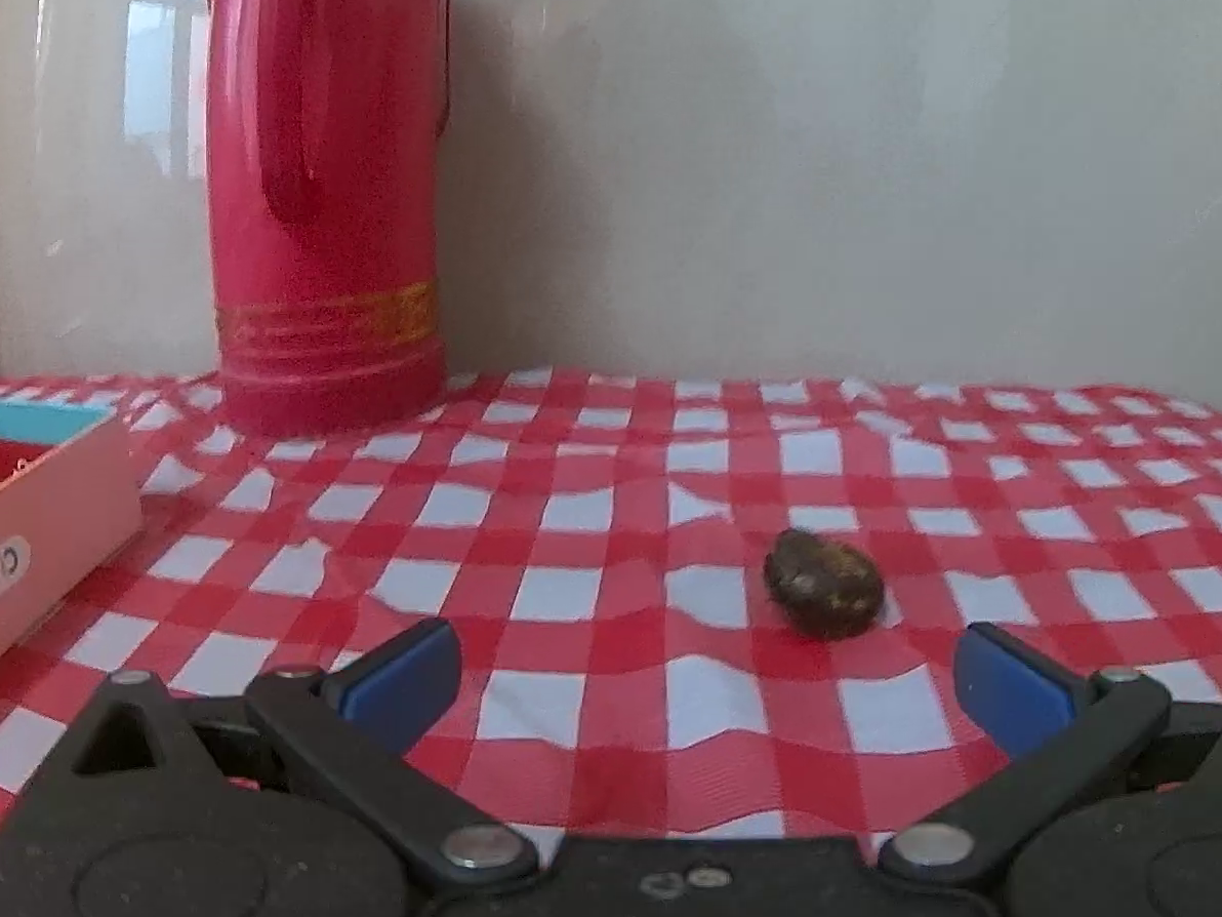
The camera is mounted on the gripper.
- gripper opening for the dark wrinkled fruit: 0.042 m
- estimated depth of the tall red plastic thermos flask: 0.321 m
